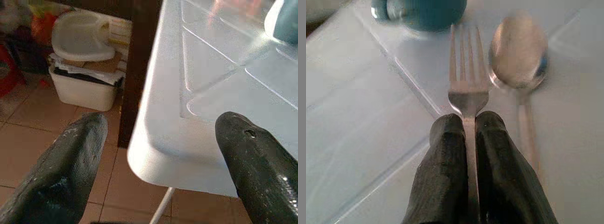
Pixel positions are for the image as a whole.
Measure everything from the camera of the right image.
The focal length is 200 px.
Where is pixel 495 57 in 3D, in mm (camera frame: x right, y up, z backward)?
(26, 36, -132)

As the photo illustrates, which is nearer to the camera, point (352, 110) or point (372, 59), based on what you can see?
point (352, 110)

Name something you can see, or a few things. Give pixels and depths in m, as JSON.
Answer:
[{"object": "fork", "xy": [467, 95], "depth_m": 0.114}, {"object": "spoon", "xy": [519, 54], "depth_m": 0.126}]

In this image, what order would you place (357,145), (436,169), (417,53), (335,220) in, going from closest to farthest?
1. (436,169)
2. (335,220)
3. (357,145)
4. (417,53)

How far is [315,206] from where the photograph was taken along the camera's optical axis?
0.115 meters

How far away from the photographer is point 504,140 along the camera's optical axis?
0.230 feet

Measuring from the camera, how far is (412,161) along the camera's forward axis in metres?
0.121

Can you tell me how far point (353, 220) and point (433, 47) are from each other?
14.0 cm

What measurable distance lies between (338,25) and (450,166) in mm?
305

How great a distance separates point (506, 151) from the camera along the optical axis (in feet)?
0.217

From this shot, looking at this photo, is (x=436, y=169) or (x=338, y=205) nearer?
(x=436, y=169)

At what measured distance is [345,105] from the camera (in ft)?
0.528

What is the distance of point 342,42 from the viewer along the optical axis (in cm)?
23.3

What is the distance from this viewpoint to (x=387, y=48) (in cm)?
19.5

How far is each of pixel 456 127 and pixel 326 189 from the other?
3.74 inches

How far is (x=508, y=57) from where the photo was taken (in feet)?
0.418

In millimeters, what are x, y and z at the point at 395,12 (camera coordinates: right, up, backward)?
(-52, 86, -174)

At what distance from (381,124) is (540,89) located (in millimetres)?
109
